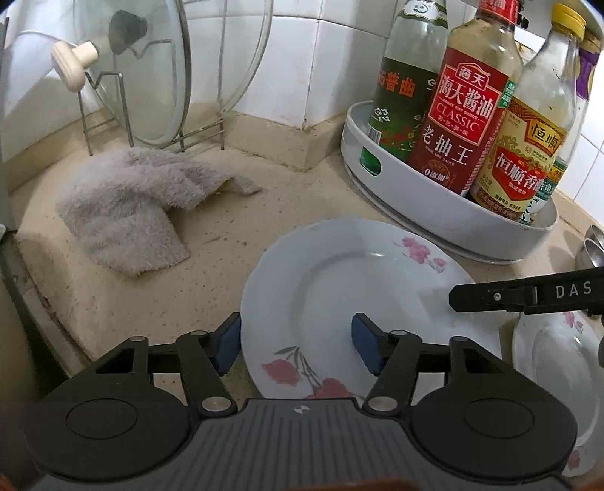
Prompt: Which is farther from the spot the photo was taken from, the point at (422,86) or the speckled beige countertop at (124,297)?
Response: the point at (422,86)

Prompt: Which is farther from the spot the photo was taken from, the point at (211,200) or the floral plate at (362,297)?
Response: the point at (211,200)

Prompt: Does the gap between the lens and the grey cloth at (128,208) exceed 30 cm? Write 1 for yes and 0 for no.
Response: 0

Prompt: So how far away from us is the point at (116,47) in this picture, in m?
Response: 0.164 m

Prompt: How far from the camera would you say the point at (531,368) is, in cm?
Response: 16.0 cm

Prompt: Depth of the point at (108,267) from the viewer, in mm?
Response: 181 mm

